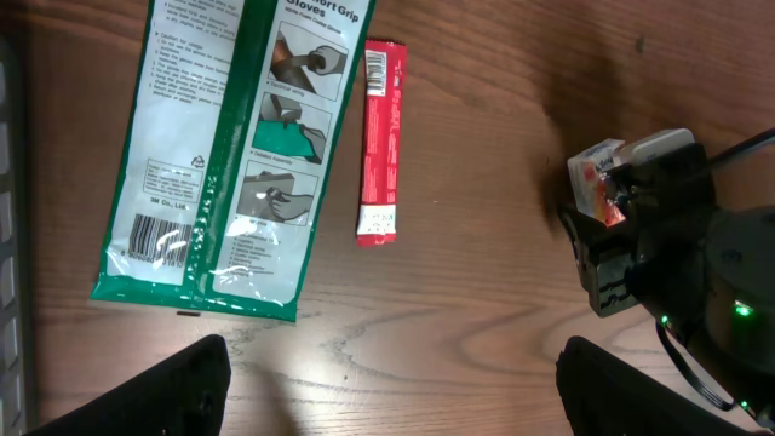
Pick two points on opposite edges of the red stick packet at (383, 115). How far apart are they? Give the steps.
Real size ≈ 15.6 cm
Opposite edges: (378, 244), (386, 41)
Size in the image = √((386 - 378)² + (244 - 41)²) = 203 px
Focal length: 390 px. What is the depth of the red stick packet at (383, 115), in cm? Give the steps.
Depth = focal length × real size / size in the image = 390 × 15.6 / 203 = 30.0 cm
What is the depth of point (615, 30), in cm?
35.6
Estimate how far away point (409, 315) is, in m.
0.353
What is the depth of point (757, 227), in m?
0.183
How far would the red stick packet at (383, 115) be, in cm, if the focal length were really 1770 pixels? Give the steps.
Depth = focal length × real size / size in the image = 1770 × 15.6 / 203 = 136.0 cm
